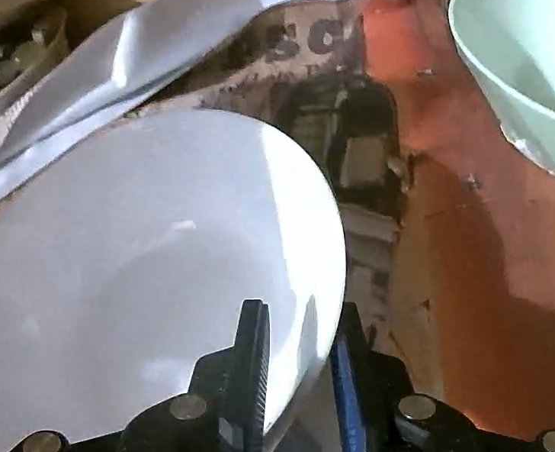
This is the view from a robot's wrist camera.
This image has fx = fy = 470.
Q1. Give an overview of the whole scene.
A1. A black gripper reaches in from the bottom, with its fingers on either side of the rim of a large white dish. Part of a pale green dish shows at the top right, and a silvery strip crosses the top left. Beneath them is a reddish-brown surface with a dark printed area.

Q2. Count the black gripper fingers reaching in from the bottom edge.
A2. Two gripper fingers

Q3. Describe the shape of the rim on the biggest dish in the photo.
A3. The rim is smoothly curved and rounded.

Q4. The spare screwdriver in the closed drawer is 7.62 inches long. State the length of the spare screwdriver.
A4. 7.62 inches

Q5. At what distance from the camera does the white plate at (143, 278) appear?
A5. 18.1 cm

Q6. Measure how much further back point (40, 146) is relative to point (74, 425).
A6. 10.2 cm

